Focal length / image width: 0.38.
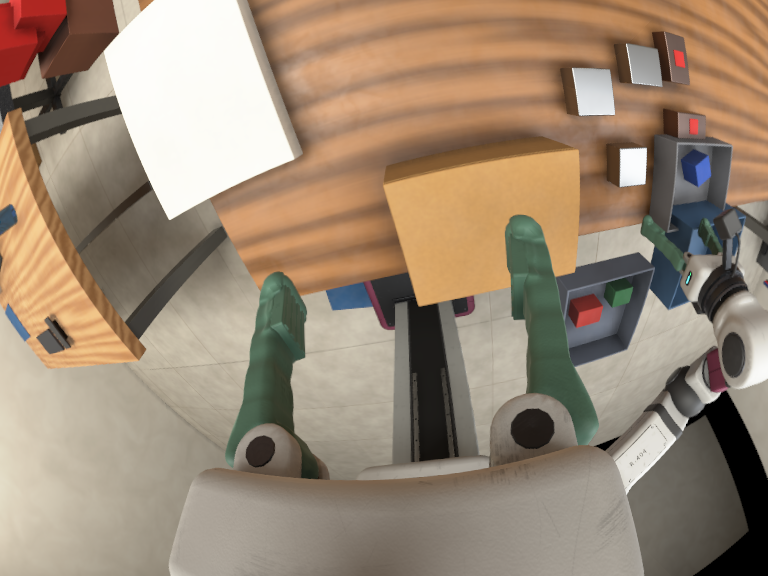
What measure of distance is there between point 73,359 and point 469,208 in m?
1.566

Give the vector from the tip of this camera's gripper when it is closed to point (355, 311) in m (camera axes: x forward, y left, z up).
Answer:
(1.305, 0.148, -0.126)

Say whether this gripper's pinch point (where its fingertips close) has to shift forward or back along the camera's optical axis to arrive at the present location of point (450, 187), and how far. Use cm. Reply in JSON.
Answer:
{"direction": "forward", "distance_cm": 11.9}

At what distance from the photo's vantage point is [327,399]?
1944 mm

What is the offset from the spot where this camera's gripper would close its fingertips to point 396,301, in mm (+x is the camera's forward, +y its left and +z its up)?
(937, -40, -59)

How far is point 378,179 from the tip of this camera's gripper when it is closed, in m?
0.236

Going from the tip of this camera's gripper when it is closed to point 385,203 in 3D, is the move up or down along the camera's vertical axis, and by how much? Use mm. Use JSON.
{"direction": "up", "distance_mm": 96}

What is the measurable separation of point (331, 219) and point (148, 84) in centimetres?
32.2

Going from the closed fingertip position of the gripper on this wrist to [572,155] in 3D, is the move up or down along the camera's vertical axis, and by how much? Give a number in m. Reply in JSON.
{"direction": "up", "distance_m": 0.119}

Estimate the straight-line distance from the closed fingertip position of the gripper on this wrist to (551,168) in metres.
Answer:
0.212

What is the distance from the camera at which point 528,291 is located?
0.086 meters

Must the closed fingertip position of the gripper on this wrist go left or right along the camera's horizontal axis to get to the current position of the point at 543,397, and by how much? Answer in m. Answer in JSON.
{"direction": "right", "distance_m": 0.028}

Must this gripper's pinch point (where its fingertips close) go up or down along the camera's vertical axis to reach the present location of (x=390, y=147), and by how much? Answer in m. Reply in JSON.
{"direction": "up", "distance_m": 0.154}

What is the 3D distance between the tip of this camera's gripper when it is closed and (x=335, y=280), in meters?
0.303

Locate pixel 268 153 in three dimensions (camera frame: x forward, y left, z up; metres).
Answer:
(0.286, 0.129, 0.151)

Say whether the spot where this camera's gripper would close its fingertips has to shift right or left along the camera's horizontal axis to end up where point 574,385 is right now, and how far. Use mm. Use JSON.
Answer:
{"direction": "right", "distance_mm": 37}

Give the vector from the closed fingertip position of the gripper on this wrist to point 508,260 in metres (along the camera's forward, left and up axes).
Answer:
(-0.015, -0.049, 0.003)

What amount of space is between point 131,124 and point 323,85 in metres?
0.275

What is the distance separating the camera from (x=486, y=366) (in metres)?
1.668

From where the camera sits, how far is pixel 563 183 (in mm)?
240
